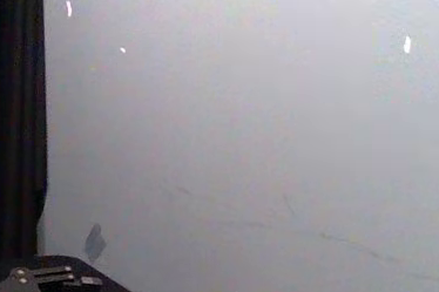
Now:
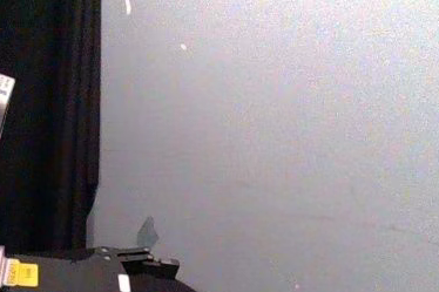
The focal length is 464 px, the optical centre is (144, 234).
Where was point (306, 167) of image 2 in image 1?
[243, 173]
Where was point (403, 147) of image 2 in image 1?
[331, 154]
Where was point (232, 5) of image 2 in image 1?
[168, 7]
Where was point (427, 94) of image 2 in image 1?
[353, 101]
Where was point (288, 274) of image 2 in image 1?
[228, 282]
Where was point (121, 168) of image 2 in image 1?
[68, 172]
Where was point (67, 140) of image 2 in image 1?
[12, 144]
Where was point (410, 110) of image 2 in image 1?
[337, 117]
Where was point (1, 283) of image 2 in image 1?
out of view
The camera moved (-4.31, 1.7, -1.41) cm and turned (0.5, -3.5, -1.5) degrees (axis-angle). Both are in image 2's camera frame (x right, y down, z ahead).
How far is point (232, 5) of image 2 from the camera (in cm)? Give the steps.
Match in image 1: (168, 7)
Lens distortion: small
With the camera's turn undone = (168, 7) rotated by (-0.5, 3.5, 1.5) degrees = (202, 12)
Disparity in x = 202 − 232 = -30 px
Pixels from centre = 202 − 144 = 58 px
Depth = (focal length × move right − pixels from centre × move ahead) / disparity = (464 × (-4.31) − 58 × (-1.41)) / (-30) = (-1999.84 − (-81.78)) / (-30) = -1918.06 / (-30) = 63.9 cm
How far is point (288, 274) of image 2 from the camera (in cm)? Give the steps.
Match in image 1: (228, 282)
Lens distortion: small
With the camera's turn undone = (228, 282) rotated by (-0.5, 3.5, 1.5) degrees = (256, 289)
Disparity in x = 256 − 288 = -32 px
Pixels from centre = 256 − 144 = 112 px
Depth = (focal length × move right − pixels from centre × move ahead) / disparity = (464 × (-4.31) − 112 × (-1.41)) / (-32) = (-1999.84 − (-157.92)) / (-32) = -1841.92 / (-32) = 57.6 cm
